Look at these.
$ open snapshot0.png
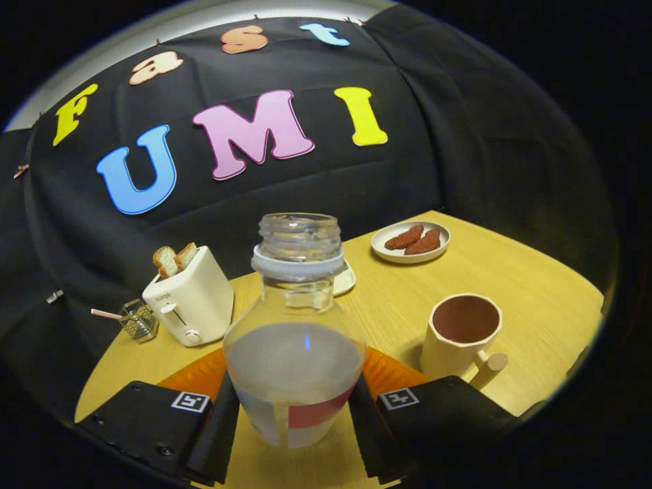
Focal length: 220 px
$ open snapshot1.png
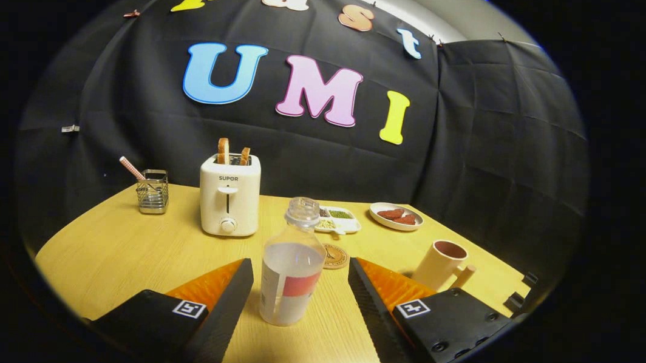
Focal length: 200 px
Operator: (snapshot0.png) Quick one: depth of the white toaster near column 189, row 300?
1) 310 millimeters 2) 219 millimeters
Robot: 1
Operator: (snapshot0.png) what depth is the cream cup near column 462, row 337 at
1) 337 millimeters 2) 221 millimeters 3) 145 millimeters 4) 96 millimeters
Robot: 2
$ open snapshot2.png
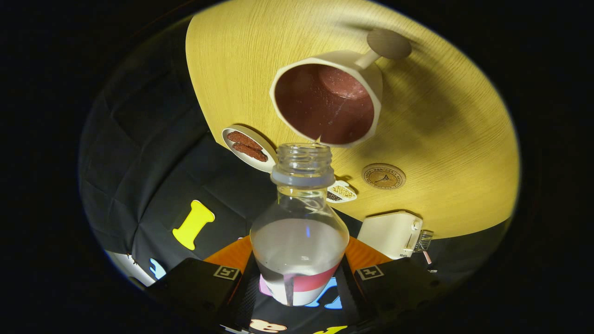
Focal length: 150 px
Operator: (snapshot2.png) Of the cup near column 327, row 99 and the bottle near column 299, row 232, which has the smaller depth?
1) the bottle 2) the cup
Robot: 1
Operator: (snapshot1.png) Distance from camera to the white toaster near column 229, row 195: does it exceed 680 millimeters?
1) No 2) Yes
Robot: 1
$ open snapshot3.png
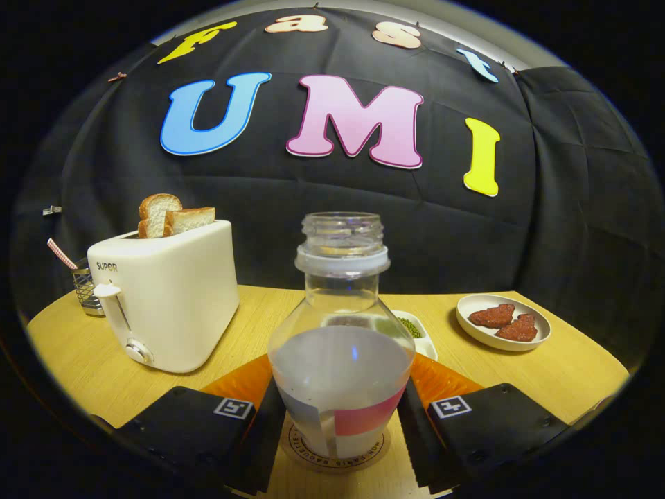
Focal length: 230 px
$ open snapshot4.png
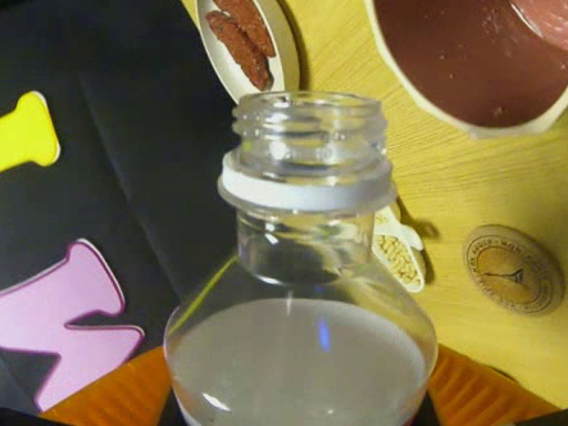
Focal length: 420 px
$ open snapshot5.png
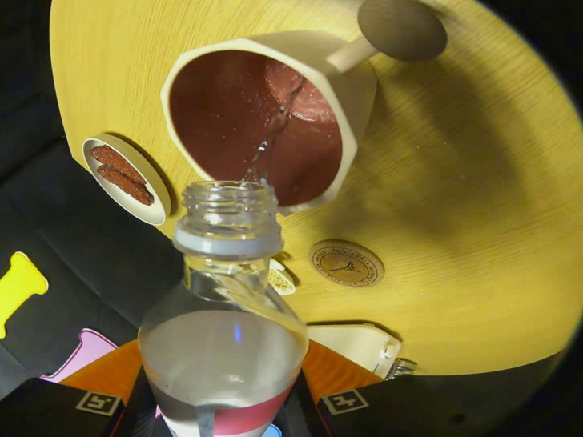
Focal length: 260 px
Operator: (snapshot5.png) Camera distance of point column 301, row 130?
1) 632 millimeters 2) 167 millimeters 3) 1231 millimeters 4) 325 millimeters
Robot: 2
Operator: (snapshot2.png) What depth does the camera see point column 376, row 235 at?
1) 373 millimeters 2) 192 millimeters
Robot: 1
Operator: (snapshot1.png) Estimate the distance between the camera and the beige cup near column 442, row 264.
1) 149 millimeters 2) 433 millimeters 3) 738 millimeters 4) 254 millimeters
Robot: 4
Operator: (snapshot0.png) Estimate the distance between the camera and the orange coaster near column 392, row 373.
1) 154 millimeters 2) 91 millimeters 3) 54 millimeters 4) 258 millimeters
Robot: 2
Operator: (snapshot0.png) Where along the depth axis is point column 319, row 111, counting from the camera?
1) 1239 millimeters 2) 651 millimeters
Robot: 2
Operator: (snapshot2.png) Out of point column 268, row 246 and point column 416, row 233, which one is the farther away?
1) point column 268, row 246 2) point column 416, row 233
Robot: 2
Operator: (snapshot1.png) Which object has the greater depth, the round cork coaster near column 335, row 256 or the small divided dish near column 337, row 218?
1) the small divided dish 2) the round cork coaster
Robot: 1
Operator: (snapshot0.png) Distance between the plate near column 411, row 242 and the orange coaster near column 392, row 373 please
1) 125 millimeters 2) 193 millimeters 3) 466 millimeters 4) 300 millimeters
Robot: 3
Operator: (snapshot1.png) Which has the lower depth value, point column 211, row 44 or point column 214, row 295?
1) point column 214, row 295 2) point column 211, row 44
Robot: 1
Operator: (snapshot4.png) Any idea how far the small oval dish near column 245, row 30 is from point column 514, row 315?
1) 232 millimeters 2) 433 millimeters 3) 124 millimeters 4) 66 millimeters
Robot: 2
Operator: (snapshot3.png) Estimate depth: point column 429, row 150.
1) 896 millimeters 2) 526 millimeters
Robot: 2
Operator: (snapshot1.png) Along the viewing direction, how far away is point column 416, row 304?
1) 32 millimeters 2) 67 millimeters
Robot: 2
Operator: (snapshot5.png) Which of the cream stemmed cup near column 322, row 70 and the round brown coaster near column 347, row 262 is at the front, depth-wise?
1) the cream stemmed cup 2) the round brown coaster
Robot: 1
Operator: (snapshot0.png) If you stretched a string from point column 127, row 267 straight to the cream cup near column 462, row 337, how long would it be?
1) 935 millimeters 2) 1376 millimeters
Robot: 1
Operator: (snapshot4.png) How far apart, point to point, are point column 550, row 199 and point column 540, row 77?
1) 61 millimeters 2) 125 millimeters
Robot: 2
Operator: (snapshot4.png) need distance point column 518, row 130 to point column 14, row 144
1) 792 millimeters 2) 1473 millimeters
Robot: 1
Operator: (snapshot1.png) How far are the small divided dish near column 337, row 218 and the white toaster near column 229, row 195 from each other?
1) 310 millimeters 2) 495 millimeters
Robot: 1
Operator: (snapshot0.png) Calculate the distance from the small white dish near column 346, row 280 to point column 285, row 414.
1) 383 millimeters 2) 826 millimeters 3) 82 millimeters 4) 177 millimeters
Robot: 1
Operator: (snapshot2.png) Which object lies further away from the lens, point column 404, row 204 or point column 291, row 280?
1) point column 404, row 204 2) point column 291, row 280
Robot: 1
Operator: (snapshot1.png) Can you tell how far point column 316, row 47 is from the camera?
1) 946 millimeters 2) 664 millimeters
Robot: 2
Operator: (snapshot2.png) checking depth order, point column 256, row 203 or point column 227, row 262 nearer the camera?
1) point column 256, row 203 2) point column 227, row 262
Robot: 2
